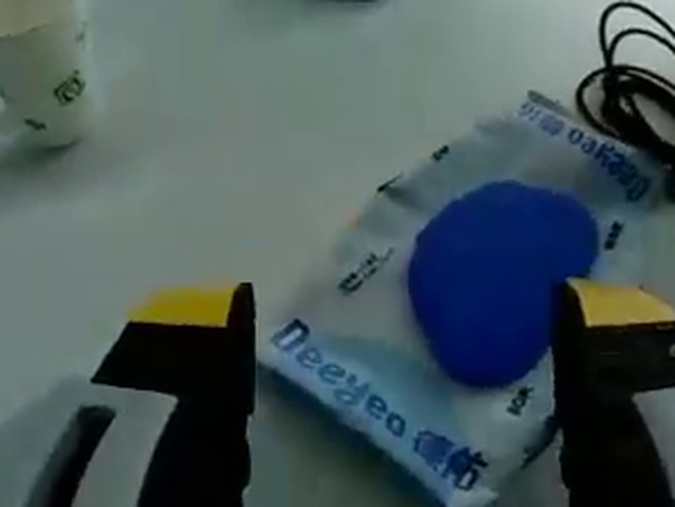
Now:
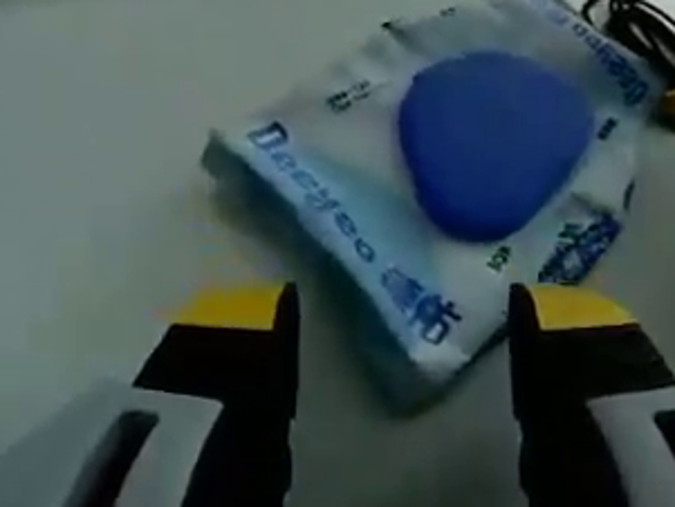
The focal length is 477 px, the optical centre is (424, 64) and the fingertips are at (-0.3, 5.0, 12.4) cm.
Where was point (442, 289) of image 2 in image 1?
[469, 441]
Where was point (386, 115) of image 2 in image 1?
[396, 284]
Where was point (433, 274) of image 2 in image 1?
[460, 430]
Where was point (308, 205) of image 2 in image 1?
[338, 400]
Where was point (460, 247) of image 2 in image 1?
[481, 396]
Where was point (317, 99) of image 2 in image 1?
[329, 287]
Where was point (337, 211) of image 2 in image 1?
[367, 397]
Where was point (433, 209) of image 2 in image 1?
[452, 366]
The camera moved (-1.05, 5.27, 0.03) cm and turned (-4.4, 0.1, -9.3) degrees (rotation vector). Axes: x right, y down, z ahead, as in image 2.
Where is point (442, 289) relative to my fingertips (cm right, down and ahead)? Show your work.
Same point in image 1: (469, 441)
Lens distortion: too large to triangulate
Depth: about 14.1 cm
Right of the camera: about 0.6 cm
Down from the camera: about 7.2 cm
Offset = (right, down, depth) - fingertips = (0.6, 7.2, 14.1) - (-0.3, 5.0, 12.4) = (0.9, 2.2, 1.7) cm
Between the fingers? no
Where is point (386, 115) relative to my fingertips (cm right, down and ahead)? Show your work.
Same point in image 1: (396, 284)
Lens distortion: too large to triangulate
Depth: about 18.6 cm
Right of the camera = (x - centre x) * depth / focal length = (386 - 424) * 18.6 / 477 = -1.5 cm
Down from the camera = (y - centre y) * depth / focal length = (115 - 64) * 18.6 / 477 = 2.0 cm
Offset = (right, down, depth) - fingertips = (-1.5, 2.0, 18.6) - (-0.3, 5.0, 12.4) = (-1.2, -3.0, 6.2) cm
Between the fingers? no
